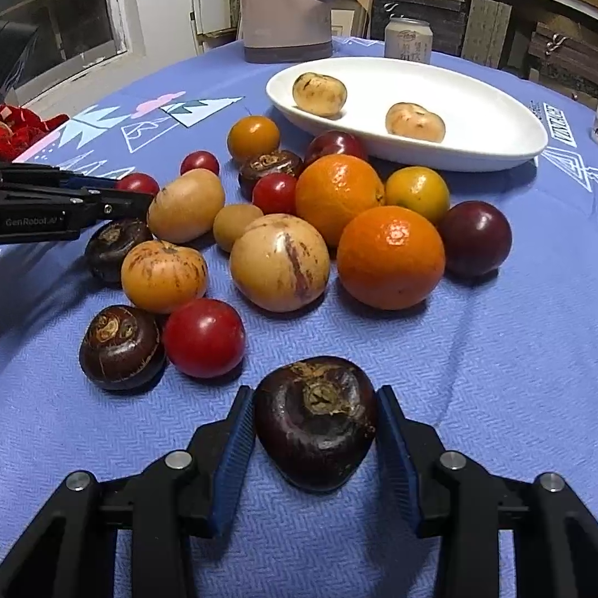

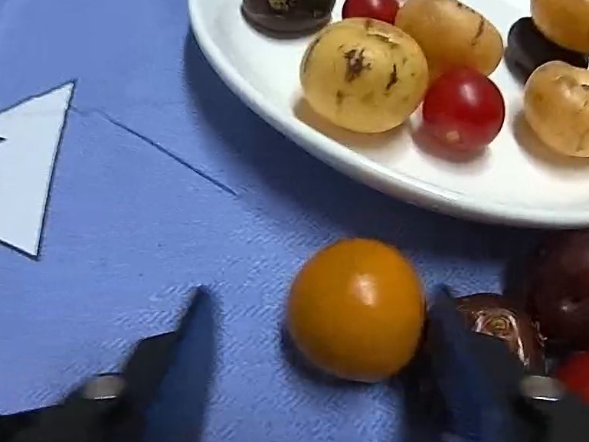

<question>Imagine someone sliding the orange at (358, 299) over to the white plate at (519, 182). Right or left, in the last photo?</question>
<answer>right</answer>
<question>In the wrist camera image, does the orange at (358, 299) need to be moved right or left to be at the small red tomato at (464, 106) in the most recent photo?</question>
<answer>right</answer>
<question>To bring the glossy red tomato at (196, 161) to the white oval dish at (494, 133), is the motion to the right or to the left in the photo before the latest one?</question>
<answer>right</answer>
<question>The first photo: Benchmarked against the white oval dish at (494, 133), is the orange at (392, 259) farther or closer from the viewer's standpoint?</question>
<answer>closer</answer>
